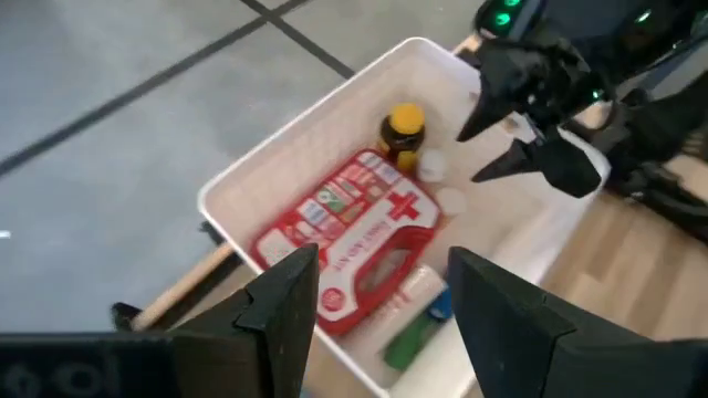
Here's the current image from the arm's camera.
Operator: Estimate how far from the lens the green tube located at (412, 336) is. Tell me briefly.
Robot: About 47 cm.
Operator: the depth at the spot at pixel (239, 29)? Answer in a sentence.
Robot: It's about 200 cm away.
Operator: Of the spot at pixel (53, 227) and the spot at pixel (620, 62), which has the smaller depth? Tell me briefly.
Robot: the spot at pixel (620, 62)
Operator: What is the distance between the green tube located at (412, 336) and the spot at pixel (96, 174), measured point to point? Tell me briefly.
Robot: Straight line: 163 cm.
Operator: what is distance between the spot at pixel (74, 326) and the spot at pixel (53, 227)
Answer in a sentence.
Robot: That's roughly 43 cm.
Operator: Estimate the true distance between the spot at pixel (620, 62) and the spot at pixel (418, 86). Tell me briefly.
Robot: 27 cm or so.
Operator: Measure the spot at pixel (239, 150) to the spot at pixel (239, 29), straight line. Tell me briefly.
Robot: ~82 cm
